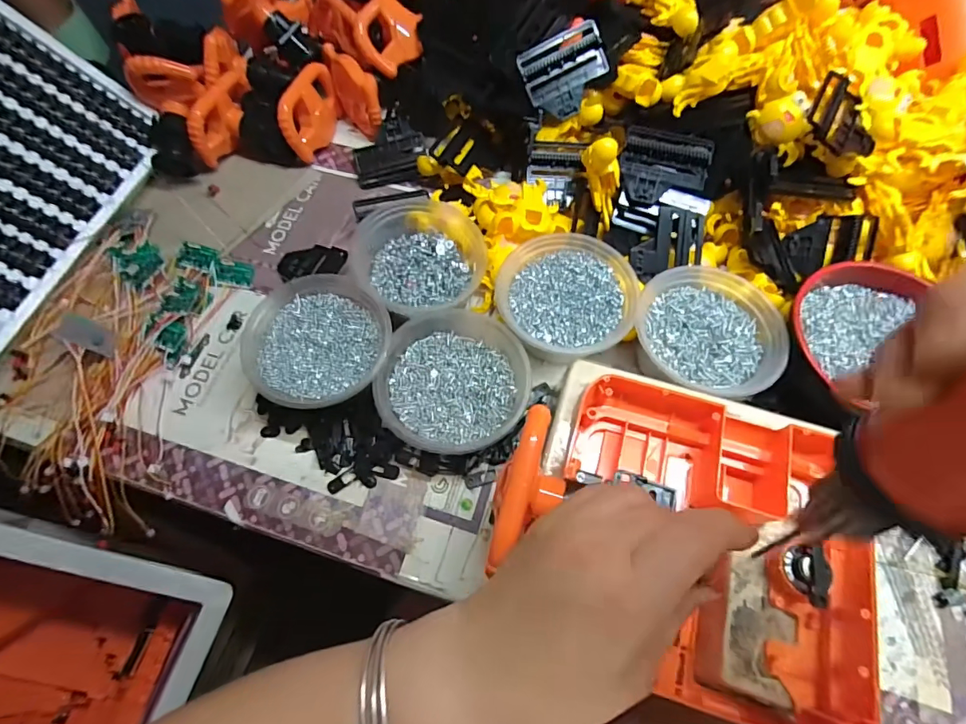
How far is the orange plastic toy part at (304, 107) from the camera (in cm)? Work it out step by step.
Edge pixels: (294, 77), (313, 160)
Physical size: about 8.9 cm
Size in the image = sqrt((313 - 294)^2 + (160 - 77)^2) = 85 px
Focal length: about 460 px
Depth = focal length * physical size / size in the image = 460 * 8.9 / 85 = 48.2 cm
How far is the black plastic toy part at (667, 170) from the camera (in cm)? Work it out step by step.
Edge pixels: (619, 162), (712, 162)
Physical size: about 8.2 cm
Size in the image = 712 - 619 = 93 px
Depth = focal length * physical size / size in the image = 460 * 8.2 / 93 = 40.6 cm
